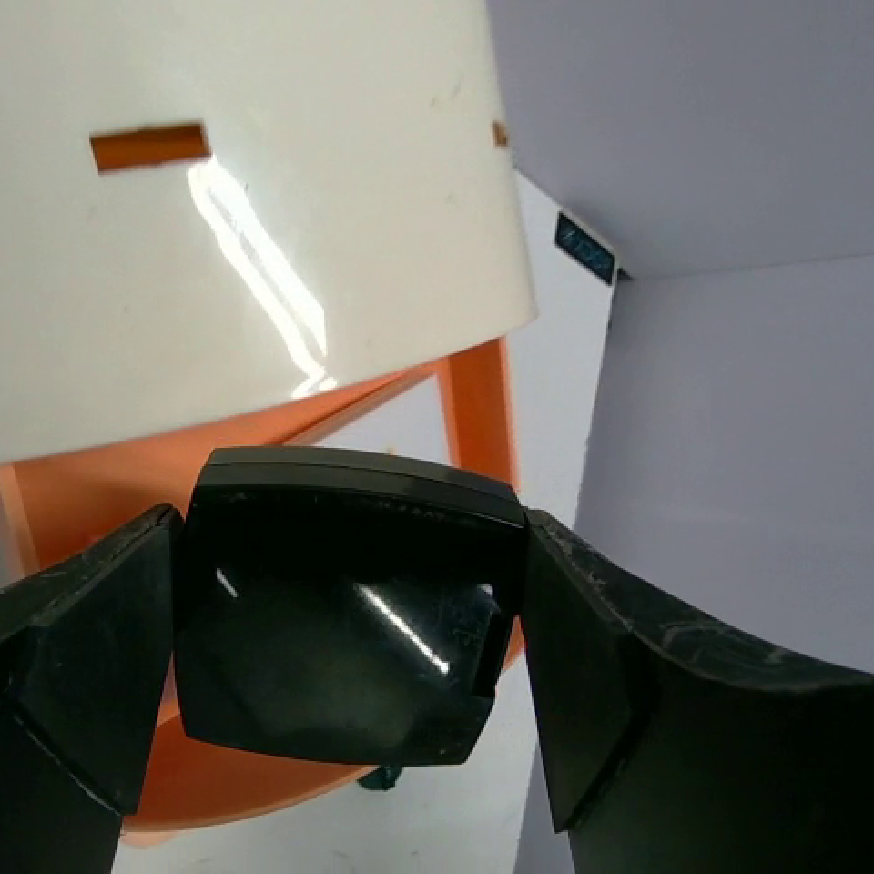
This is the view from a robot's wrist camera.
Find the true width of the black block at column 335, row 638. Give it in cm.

Roughly 6.6 centimetres.

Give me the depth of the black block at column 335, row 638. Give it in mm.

Roughly 142 millimetres.

